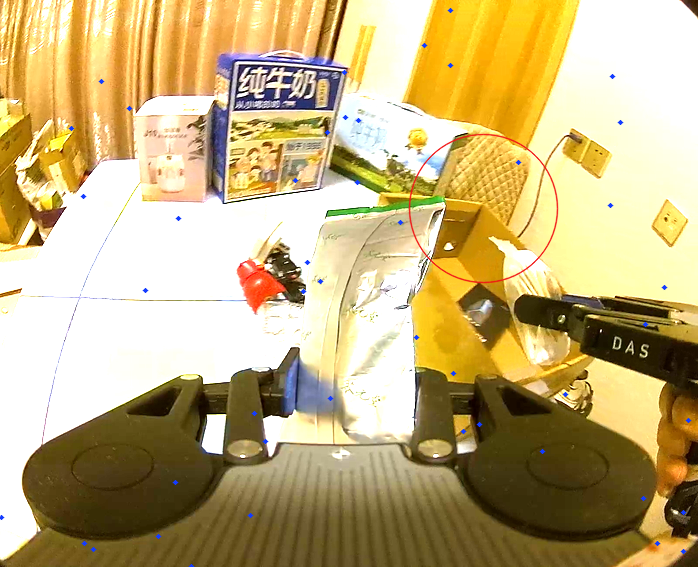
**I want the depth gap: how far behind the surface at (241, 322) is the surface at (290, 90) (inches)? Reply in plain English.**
3.7 inches behind.

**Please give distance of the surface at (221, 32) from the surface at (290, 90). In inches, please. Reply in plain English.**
Approximately 42.5 inches.

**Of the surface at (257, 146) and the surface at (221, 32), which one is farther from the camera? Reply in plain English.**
Probably the surface at (221, 32).

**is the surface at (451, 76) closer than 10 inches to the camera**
no

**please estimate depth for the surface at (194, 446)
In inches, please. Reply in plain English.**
Roughly 2.2 inches from the viewpoint.

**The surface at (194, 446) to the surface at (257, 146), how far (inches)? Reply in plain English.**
22.9 inches

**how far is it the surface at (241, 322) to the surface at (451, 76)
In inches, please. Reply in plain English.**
I'd say 31.2 inches.

